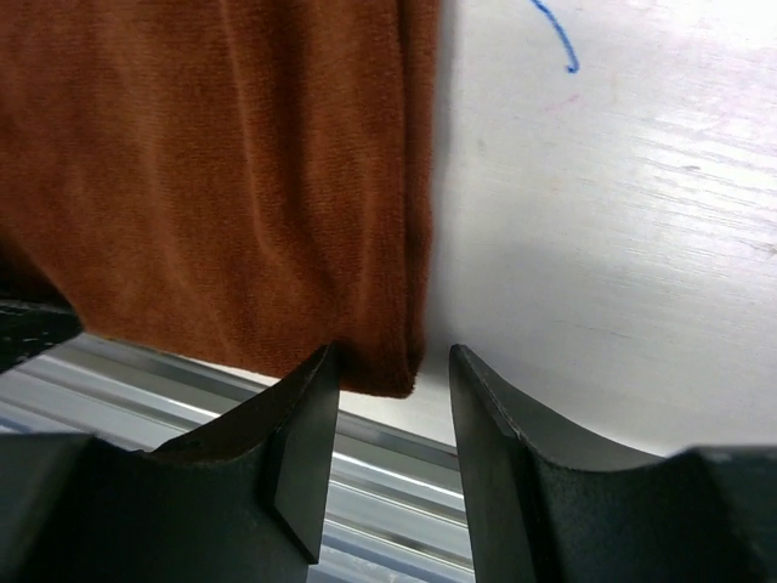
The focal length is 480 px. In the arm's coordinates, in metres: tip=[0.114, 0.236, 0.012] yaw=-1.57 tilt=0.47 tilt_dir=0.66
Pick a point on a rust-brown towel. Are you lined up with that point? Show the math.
Rust-brown towel: at (216, 160)
Spot straight below the gripper: (393, 356)
Gap right in the picture ≈ -0.050 m
Gap up in the picture ≈ 0.058 m
Picture right, in the arm's axes = (cos(yaw), sin(yaw)) = (cos(-1.57), sin(-1.57)) = (0.001, -1.000)
Picture up, in the arm's axes = (-sin(yaw), cos(yaw)) = (1.000, 0.001)
Move = gap right × picture right + gap up × picture up = -0.050 × (0.001, -1.000) + 0.058 × (1.000, 0.001) = (0.058, 0.050) m
Goal = tip + move = (0.114, 0.236) + (0.058, 0.050) = (0.172, 0.286) m
Distance to move = √(0.058² + 0.050²) = 0.077 m
Lined up (within 0.02 m)? 0.077 ≥ 0.02, so no
